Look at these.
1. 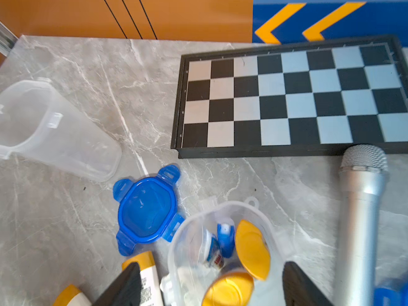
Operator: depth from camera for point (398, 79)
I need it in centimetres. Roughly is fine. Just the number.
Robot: 26
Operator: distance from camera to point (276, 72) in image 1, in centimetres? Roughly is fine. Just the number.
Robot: 30
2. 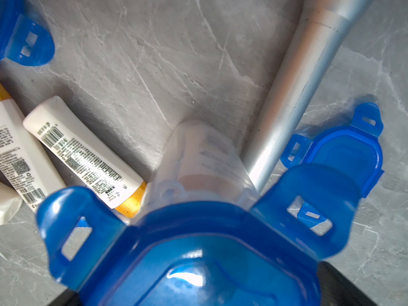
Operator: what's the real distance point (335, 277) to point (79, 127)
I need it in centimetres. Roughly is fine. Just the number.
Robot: 20
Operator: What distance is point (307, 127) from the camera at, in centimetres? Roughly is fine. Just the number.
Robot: 21
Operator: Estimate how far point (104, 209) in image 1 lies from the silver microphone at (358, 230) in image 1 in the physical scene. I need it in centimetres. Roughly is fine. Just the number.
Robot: 33
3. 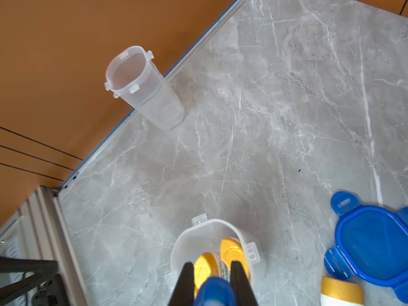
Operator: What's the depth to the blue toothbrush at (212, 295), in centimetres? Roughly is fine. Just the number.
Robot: 7
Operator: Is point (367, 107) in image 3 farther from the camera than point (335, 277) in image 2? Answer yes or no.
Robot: Yes.
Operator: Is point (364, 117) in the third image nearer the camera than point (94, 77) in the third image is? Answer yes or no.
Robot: Yes.
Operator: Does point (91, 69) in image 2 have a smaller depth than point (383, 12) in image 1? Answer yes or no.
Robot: Yes.
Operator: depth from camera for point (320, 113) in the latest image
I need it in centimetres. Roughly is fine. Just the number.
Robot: 33
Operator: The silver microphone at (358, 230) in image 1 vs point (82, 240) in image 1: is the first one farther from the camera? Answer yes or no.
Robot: No.
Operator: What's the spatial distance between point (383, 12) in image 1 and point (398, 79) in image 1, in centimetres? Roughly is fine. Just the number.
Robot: 12
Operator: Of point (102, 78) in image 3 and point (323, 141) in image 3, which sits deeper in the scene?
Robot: point (102, 78) in image 3
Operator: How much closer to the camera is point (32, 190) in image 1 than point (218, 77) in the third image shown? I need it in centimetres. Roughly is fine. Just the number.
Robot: 8
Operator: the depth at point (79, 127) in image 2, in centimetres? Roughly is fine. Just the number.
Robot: 18
